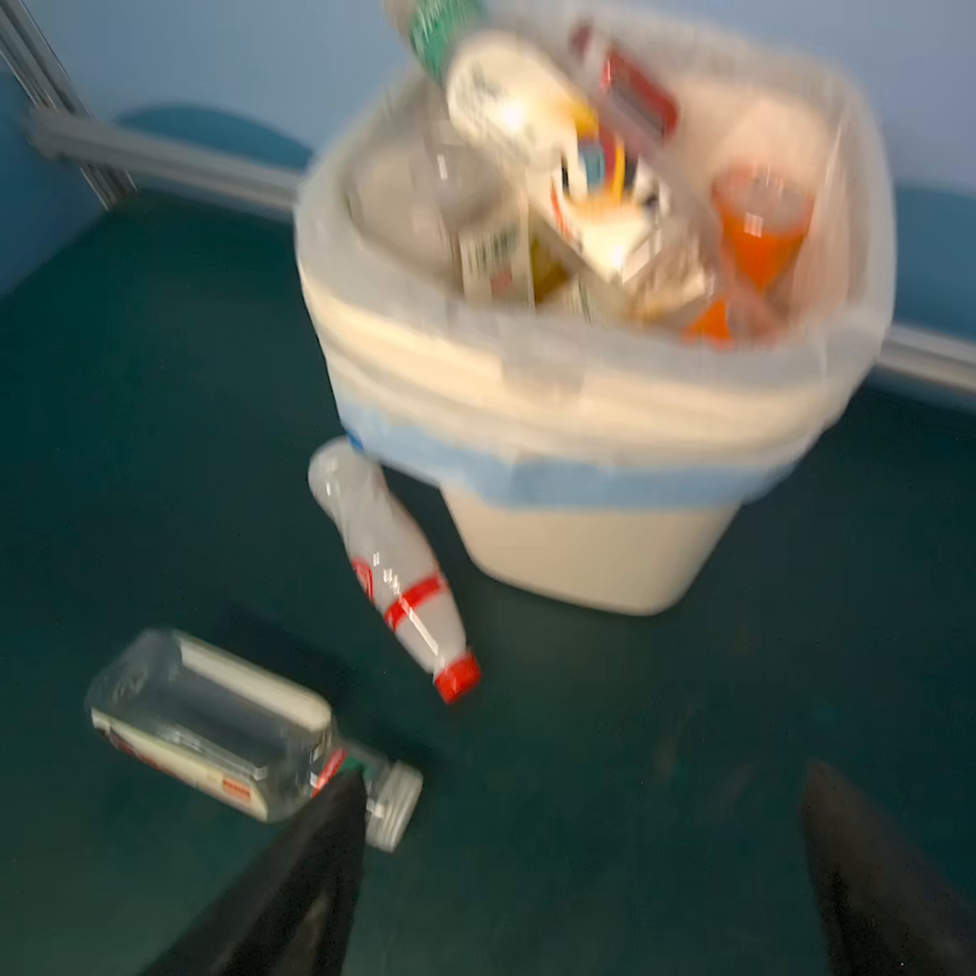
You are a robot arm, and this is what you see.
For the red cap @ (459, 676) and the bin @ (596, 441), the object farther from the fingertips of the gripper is the red cap.
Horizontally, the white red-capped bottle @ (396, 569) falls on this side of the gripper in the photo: left
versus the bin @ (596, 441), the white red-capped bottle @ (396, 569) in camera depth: farther
